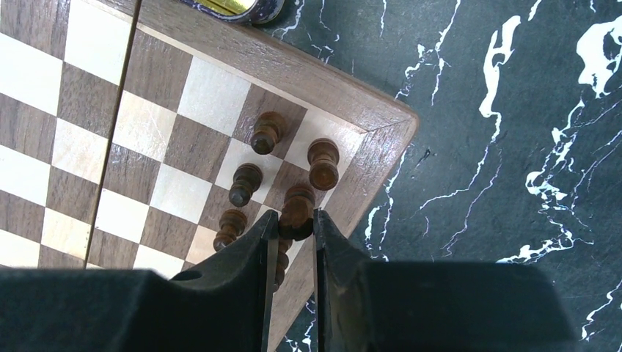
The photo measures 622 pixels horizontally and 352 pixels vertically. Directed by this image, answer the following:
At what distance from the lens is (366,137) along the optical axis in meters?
0.164

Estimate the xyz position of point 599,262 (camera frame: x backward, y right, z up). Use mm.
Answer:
(-223, 204, -59)

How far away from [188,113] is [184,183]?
0.041 m

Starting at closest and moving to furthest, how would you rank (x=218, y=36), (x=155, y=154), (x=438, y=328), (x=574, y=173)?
(x=438, y=328), (x=218, y=36), (x=155, y=154), (x=574, y=173)

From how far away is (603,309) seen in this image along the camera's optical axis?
24.1 cm

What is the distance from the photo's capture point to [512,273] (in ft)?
0.112

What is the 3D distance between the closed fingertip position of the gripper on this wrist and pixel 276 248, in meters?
0.017

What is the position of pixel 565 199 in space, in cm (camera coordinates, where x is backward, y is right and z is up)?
(-20.3, 16.3, -1.3)

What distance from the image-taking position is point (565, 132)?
0.184 meters

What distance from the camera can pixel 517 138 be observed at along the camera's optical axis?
0.187 meters

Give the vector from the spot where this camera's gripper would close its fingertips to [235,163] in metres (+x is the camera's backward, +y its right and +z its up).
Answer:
(-0.024, -0.033, 0.026)

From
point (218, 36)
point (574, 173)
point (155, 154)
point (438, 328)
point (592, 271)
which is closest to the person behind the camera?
point (438, 328)

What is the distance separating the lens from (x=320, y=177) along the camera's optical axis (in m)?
0.140

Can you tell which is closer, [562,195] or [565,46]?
[565,46]

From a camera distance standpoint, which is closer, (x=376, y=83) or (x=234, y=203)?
(x=234, y=203)

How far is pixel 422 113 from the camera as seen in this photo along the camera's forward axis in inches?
7.21

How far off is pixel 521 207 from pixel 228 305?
210 millimetres

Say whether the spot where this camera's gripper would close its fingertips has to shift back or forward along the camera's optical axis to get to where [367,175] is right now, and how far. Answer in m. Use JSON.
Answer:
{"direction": "forward", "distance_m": 0.025}

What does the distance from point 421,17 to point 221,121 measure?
0.116 m

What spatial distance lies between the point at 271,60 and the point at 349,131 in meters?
0.051

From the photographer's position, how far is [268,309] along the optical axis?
0.405ft

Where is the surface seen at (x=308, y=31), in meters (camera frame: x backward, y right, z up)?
(-0.167, -0.002, 0.078)

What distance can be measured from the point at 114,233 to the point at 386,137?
0.567ft

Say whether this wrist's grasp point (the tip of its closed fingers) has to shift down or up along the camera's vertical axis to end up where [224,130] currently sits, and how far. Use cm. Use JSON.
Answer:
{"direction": "up", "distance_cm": 4.3}

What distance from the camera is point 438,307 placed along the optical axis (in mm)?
32

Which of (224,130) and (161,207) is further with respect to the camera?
(161,207)

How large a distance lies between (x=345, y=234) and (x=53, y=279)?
166 millimetres
